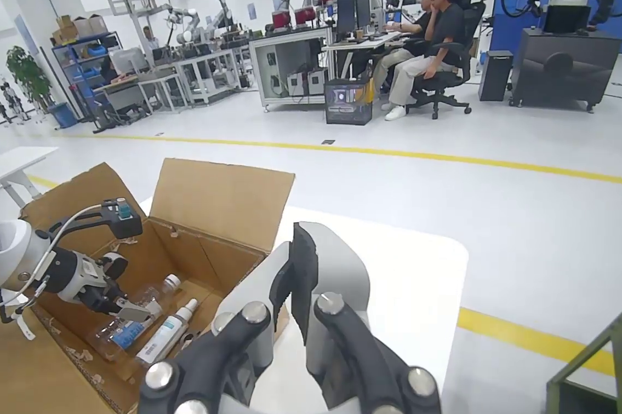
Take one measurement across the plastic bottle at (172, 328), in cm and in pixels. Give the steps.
Real size ~ 13.5 cm
Endpoints: (143, 364), (196, 300)
Size in pixels = sqrt((196 - 143)**2 + (364 - 300)**2) = 83 px
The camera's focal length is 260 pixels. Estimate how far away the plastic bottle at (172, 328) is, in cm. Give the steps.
Depth = focal length * real size / size in pixels = 260 * 13.5 / 83 = 42.3 cm
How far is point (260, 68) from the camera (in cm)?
336.4
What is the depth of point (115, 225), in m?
0.344
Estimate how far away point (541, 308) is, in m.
1.019
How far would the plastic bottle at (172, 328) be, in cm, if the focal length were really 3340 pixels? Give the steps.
Depth = focal length * real size / size in pixels = 3340 * 13.5 / 83 = 543.3 cm
